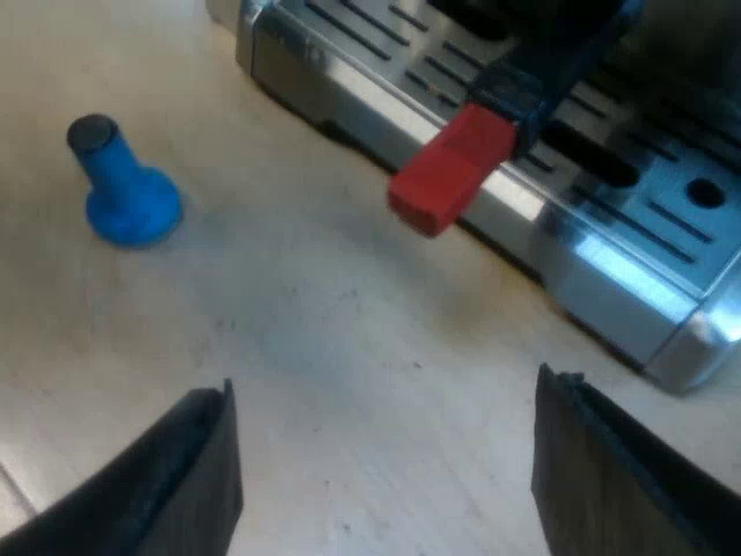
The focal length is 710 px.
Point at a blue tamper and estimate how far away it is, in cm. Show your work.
Pixel: (125, 185)
Endpoints: (67, 139), (164, 238)
Apparent size = sqrt((164 - 67)**2 + (238 - 139)**2) = 139 px
Actual size ~ 7.3 cm
Distance from the camera = focal length * actual size / apparent size = 710 * 7.3 / 139 = 37.3 cm
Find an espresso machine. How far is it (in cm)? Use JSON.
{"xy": [625, 266], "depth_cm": 32.6}
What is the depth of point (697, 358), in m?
0.32
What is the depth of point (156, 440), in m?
0.10
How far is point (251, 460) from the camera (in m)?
0.34
